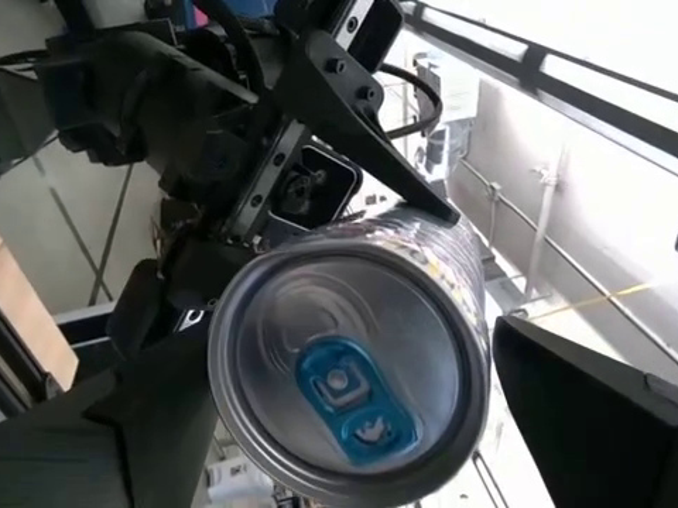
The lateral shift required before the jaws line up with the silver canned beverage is 0.5cm to the left.
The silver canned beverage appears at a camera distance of 8.2cm.
